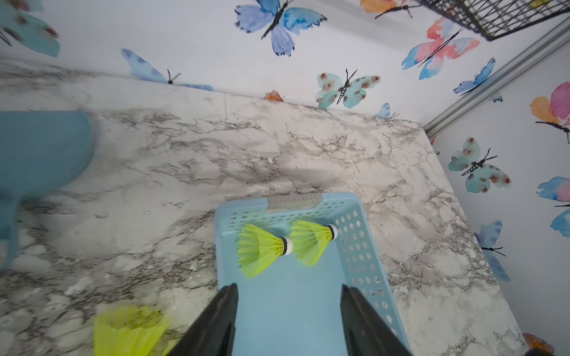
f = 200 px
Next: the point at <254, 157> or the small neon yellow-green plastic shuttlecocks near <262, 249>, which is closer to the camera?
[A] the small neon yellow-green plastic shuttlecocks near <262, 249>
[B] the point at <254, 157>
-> A
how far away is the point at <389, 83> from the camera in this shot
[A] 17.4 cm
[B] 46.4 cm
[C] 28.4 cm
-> B
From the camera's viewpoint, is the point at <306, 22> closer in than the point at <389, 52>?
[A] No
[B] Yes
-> B
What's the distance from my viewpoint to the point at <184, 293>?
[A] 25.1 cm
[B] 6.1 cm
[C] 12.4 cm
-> A
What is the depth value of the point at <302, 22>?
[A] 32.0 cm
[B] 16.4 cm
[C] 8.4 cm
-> A
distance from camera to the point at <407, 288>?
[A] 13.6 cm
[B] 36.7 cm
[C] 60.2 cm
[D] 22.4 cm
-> B
